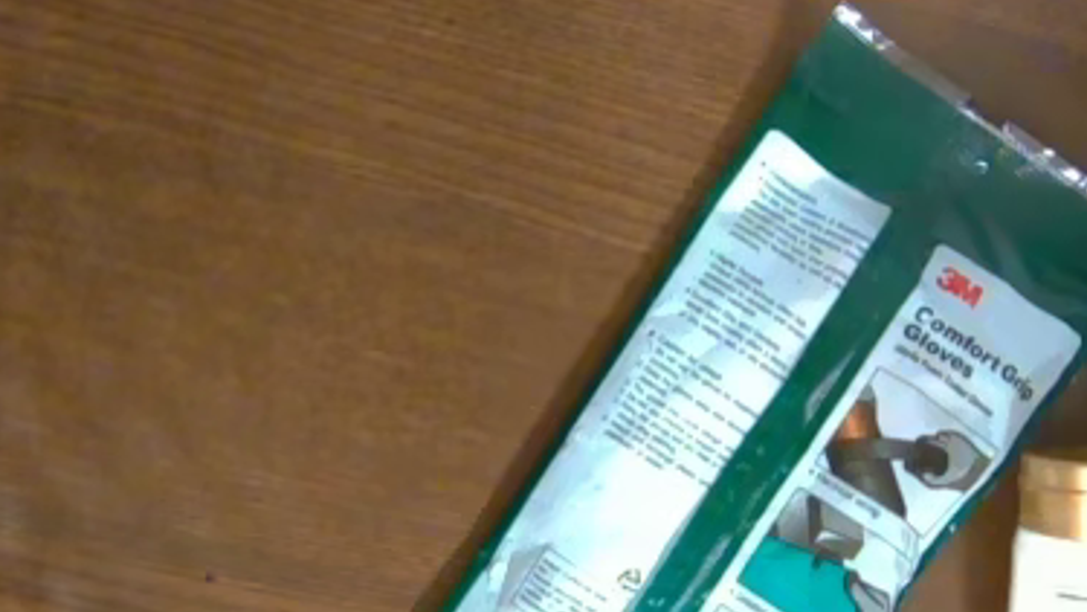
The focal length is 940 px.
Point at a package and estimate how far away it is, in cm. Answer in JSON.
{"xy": [905, 274], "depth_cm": 32.1}
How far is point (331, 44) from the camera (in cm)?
32.0
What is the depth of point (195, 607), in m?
0.326
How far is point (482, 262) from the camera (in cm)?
32.5
